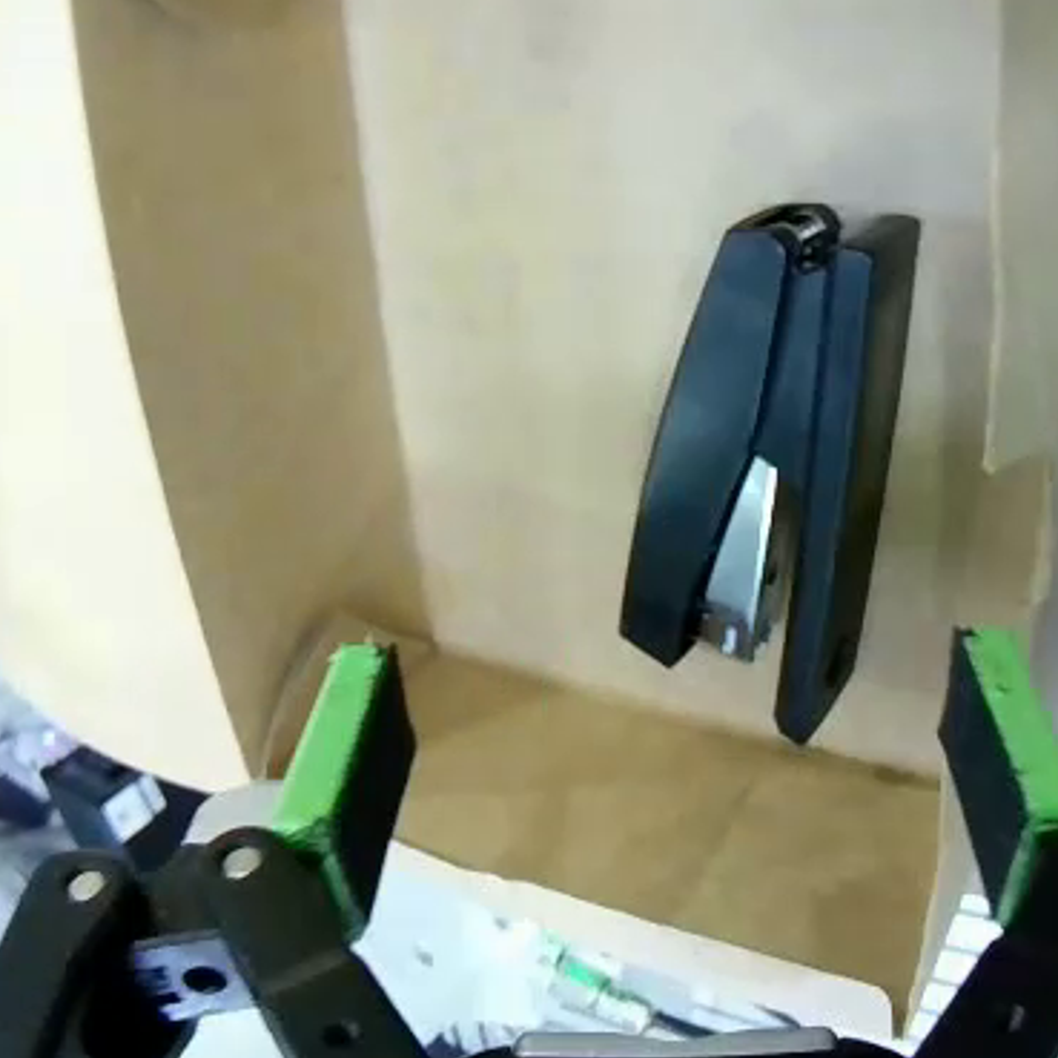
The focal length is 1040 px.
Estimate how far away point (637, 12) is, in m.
0.22
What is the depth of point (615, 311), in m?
0.25
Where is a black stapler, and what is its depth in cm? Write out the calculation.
Location: (761, 511)
Edges: (654, 446), (883, 484)
Span in pixels = sqrt((883 - 654)^2 + (484 - 446)^2) = 232 px
Actual span: about 5.1 cm
Distance = focal length * actual span / span in pixels = 1040 * 5.1 / 232 = 22.9 cm
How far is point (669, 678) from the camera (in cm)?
28.5
